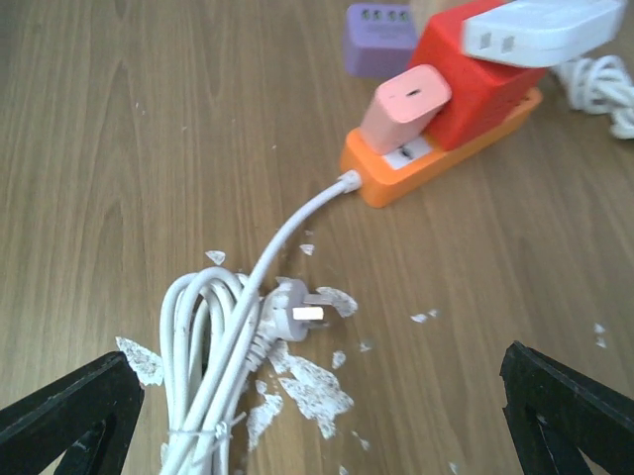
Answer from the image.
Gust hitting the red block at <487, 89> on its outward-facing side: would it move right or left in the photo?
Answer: left
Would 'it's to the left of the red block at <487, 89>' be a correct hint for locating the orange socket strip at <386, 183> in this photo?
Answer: yes
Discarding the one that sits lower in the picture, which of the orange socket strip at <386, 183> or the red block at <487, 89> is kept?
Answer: the red block
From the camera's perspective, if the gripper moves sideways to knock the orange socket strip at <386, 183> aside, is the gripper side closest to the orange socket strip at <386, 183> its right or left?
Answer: right
